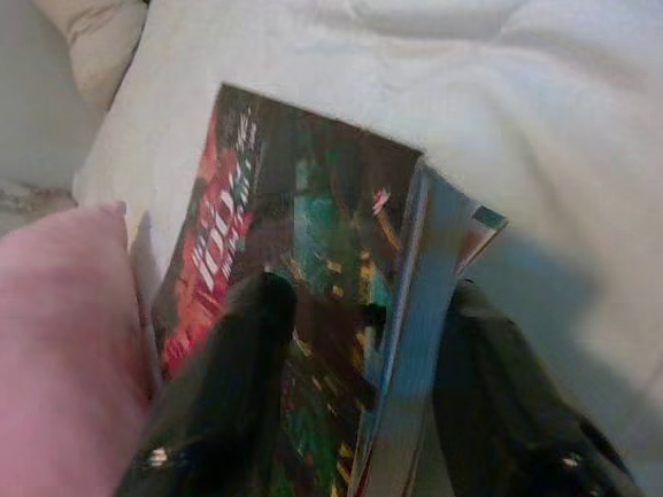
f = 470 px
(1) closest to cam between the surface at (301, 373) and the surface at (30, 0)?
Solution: the surface at (301, 373)
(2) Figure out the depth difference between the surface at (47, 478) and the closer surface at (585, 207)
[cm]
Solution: 3.5 cm
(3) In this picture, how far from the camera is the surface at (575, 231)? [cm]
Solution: 10.5 cm
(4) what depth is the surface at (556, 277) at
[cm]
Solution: 10.3 cm
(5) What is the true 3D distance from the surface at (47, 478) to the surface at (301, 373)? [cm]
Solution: 9.0 cm
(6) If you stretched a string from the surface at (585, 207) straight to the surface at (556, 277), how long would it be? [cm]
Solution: 1.7 cm
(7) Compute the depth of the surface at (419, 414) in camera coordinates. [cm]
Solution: 9.2 cm
